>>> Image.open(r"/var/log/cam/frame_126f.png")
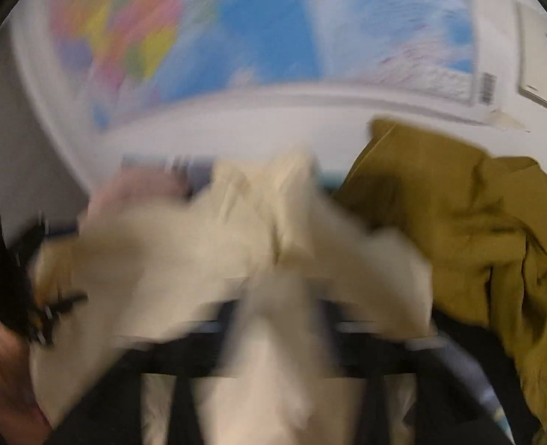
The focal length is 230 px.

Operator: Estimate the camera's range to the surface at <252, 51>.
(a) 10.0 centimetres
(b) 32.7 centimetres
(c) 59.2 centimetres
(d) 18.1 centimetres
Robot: (d) 18.1 centimetres
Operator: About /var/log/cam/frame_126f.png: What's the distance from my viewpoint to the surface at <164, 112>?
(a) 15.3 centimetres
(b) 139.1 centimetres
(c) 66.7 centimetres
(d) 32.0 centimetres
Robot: (d) 32.0 centimetres
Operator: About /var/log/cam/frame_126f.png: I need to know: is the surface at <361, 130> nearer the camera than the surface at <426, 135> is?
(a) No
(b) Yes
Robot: (a) No
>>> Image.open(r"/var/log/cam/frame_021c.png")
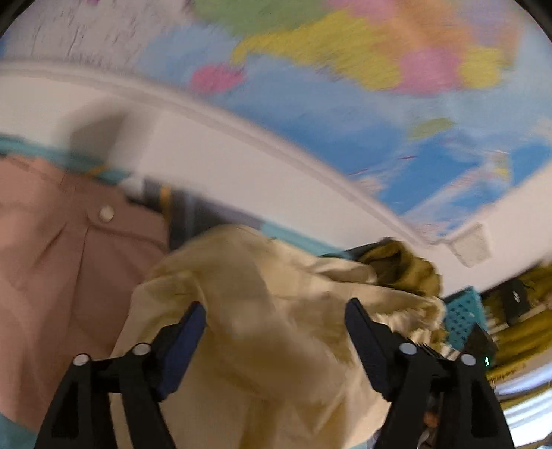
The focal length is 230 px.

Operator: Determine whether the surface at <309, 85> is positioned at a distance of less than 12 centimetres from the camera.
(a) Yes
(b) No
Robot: (b) No
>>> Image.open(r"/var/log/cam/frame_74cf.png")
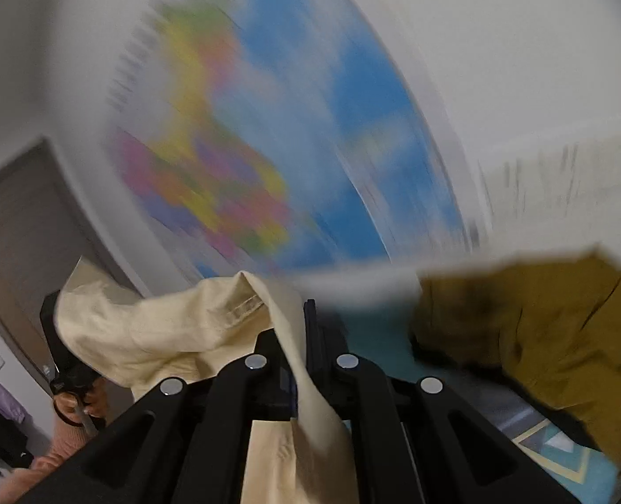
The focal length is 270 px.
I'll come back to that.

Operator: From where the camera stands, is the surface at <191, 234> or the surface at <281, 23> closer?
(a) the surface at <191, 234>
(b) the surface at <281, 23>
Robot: (b) the surface at <281, 23>
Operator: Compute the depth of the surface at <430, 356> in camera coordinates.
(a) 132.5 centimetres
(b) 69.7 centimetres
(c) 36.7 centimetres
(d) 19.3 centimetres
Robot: (c) 36.7 centimetres
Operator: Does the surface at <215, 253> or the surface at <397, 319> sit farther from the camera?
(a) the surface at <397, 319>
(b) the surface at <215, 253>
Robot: (b) the surface at <215, 253>
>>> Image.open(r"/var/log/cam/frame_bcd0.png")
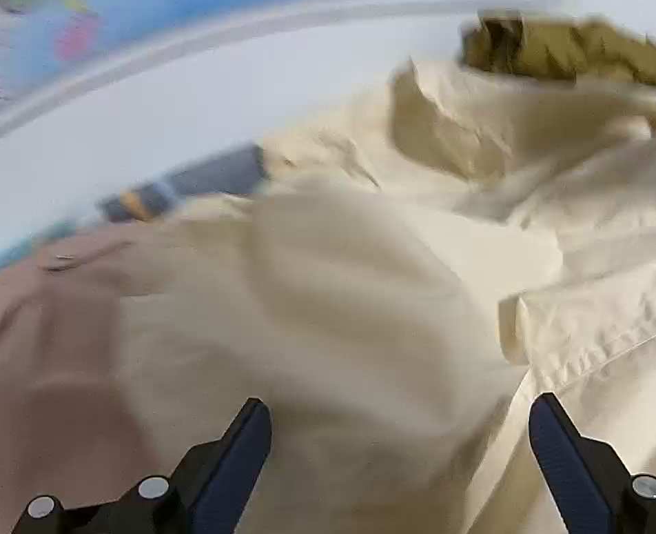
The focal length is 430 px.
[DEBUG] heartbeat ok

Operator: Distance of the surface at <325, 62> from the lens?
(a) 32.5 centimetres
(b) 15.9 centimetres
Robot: (a) 32.5 centimetres
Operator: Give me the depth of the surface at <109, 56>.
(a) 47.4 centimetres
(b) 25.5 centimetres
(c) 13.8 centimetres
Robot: (b) 25.5 centimetres
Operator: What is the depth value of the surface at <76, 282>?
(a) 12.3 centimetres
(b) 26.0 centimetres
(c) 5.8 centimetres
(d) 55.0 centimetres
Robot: (b) 26.0 centimetres
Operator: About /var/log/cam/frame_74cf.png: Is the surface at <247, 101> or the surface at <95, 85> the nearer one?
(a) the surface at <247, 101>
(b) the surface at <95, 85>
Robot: (a) the surface at <247, 101>
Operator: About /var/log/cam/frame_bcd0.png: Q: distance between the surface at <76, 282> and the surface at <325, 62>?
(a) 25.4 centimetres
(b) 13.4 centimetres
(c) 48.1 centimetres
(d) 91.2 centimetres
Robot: (a) 25.4 centimetres
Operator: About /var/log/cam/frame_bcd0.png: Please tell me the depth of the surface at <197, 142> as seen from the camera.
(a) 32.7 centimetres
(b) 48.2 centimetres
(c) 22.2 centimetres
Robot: (a) 32.7 centimetres
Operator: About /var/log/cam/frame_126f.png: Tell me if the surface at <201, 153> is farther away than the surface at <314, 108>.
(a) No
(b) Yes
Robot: (b) Yes
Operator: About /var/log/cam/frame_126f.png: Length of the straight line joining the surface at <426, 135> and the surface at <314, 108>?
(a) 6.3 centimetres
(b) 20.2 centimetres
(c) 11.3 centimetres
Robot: (c) 11.3 centimetres
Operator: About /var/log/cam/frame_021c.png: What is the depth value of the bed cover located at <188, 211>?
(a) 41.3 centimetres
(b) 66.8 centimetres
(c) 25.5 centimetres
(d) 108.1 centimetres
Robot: (c) 25.5 centimetres
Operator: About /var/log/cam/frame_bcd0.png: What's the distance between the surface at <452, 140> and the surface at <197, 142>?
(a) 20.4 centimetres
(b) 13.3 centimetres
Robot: (a) 20.4 centimetres
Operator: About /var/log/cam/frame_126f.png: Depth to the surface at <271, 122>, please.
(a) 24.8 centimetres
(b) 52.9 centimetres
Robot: (a) 24.8 centimetres
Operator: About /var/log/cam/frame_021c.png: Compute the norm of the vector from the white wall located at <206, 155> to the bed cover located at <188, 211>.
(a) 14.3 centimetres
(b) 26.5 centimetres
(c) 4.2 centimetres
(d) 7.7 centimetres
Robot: (d) 7.7 centimetres
